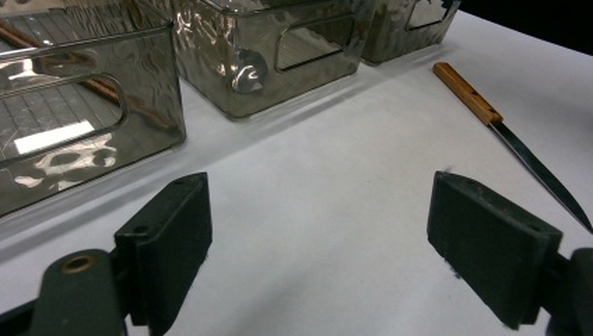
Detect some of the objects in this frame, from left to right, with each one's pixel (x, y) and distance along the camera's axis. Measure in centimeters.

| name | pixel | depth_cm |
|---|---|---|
| clear gray plastic bin | [90, 88] | 22.5 |
| clear gray plastic bin | [248, 58] | 19.3 |
| clear gray plastic bin | [399, 28] | 30.1 |
| knife with wooden handle | [470, 97] | 27.6 |

